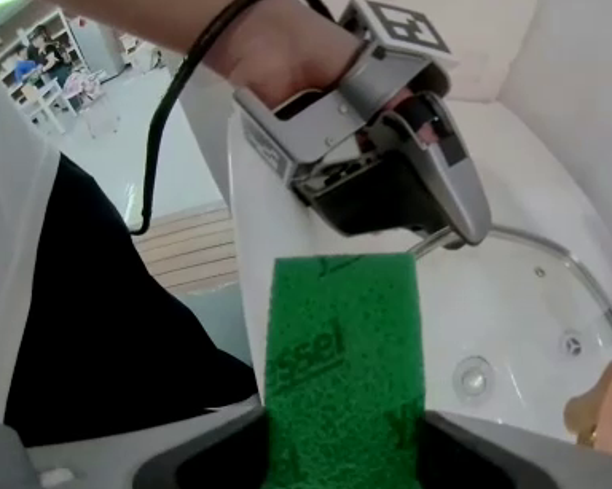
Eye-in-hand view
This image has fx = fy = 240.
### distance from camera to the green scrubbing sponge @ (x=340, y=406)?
about 9.1 centimeters

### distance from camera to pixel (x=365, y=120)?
about 13.2 centimeters

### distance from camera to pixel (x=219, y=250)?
about 112.1 centimeters

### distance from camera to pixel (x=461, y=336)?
about 24.5 centimeters

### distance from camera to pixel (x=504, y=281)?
about 23.4 centimeters

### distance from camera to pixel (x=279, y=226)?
about 19.1 centimeters

